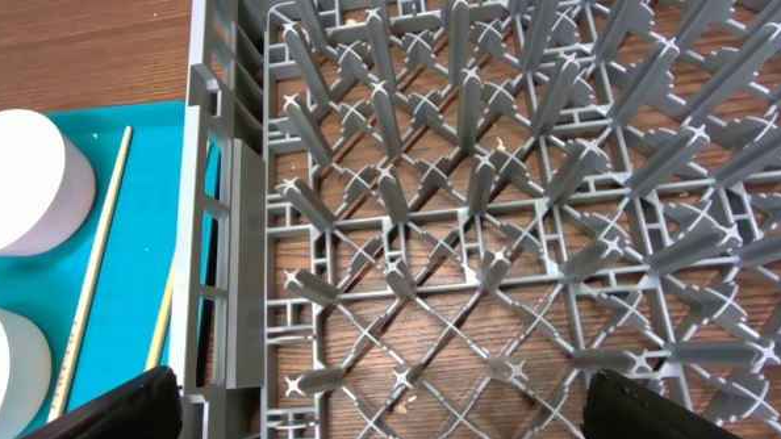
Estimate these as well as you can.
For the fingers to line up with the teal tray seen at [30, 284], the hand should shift twenty-nine centimetres to the left.
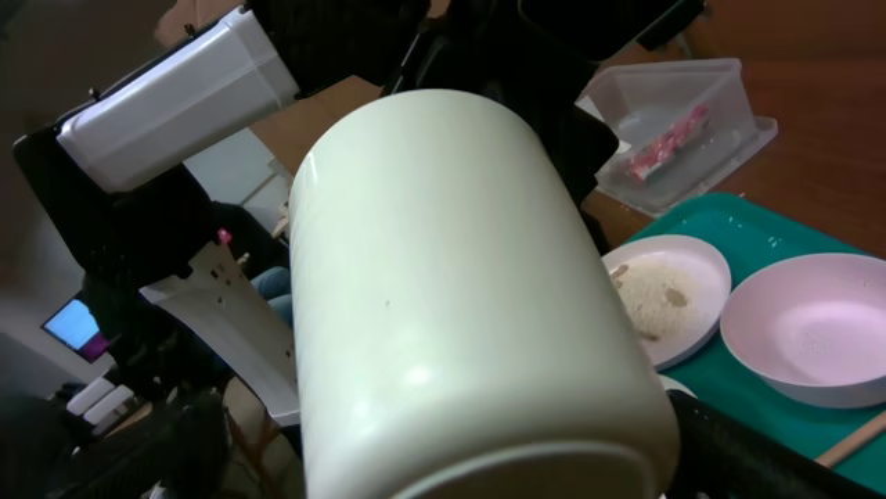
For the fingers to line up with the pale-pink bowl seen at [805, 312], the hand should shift twenty-nine centimetres to the right.
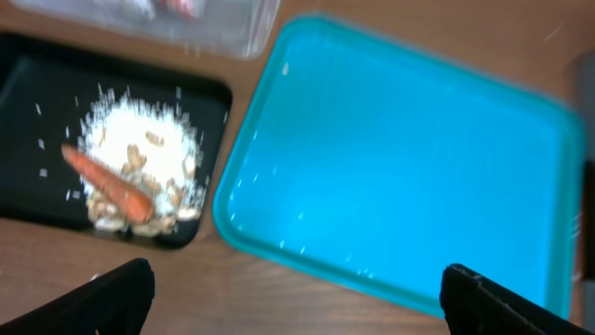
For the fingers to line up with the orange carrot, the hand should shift sixteen centimetres to the left.
